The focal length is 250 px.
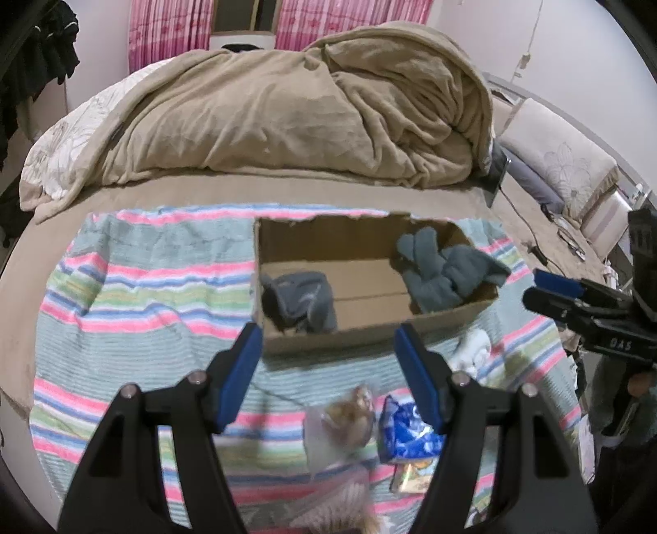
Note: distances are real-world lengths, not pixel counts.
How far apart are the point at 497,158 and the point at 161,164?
911 millimetres

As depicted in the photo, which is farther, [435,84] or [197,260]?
[435,84]

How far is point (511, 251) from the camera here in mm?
408

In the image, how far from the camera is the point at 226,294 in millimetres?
258

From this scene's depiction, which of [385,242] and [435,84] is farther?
[435,84]

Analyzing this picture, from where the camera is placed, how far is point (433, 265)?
0.884ft

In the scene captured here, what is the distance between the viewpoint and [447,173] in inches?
21.96

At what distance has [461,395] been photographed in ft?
0.213

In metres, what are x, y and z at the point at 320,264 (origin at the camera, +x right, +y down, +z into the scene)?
(-0.007, -0.002, 0.298)

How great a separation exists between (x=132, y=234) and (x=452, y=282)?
1.344 feet

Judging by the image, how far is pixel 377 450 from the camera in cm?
19.7

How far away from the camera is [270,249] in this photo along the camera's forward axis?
0.884 ft

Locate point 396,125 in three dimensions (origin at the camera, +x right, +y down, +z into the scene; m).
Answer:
(0.146, -0.294, 0.454)

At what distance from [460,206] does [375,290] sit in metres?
0.438

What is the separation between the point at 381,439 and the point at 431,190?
559 mm

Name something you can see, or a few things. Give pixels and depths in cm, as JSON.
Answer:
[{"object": "small card packet", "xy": [411, 473], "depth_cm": 16.7}, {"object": "tan blanket", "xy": [308, 102], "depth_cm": 40.2}, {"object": "blue snack packet", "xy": [407, 436], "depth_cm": 18.4}, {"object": "open cardboard box", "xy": [341, 341], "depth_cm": 21.1}, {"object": "striped towel", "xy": [144, 295], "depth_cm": 23.8}]

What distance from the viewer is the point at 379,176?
0.514 m

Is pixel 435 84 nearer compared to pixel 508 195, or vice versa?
pixel 435 84
